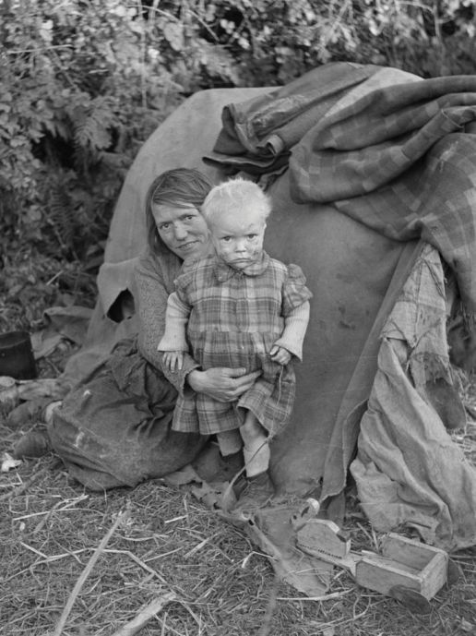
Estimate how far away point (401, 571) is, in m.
2.592
